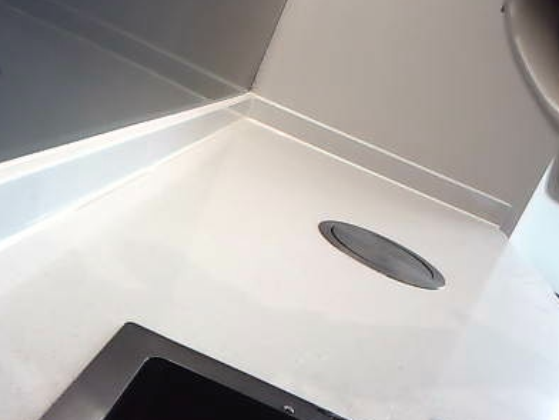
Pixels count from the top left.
distance camera the pale worktop at 231,232
Give it in inches.
25.7
Work out how far the point at 161,42 is from the camera's viewpoint. Give it in inches.
25.7
Which object has the greater depth, the point at 238,49 or the point at 394,169?
point at 394,169
Give the 3D distance separating the point at 200,56 and the point at 161,42. Give it in inches.
6.4
The pale worktop at 231,232 to the point at 117,12, how far (inches)?
9.5
